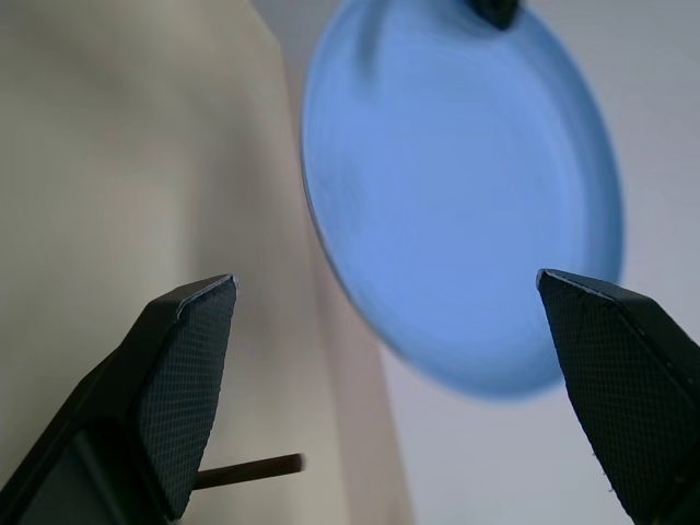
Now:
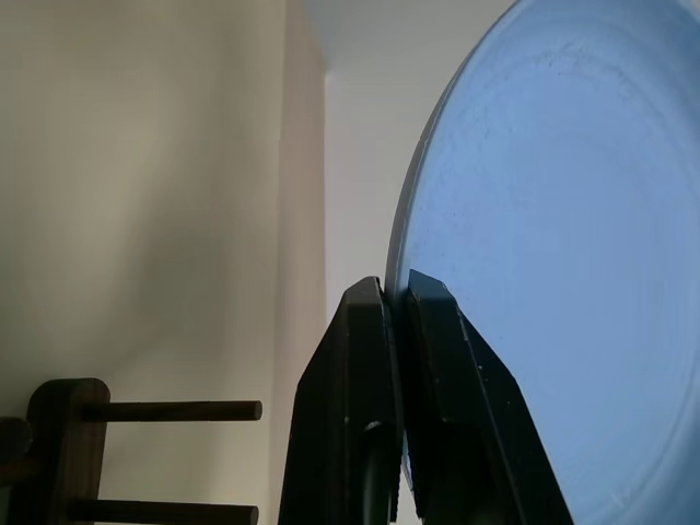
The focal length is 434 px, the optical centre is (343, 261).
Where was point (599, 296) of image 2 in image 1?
hidden
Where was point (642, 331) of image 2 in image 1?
hidden
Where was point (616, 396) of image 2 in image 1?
hidden
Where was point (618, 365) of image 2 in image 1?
hidden
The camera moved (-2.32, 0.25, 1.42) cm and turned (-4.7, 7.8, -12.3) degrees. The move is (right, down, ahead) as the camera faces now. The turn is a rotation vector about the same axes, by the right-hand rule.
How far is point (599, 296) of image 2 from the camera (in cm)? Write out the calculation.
Same point in image 1: hidden, so can't triangulate
Depth ~ 14.8 cm
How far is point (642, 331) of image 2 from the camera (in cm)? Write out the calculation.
Same point in image 1: hidden, so can't triangulate
Depth ~ 16.0 cm
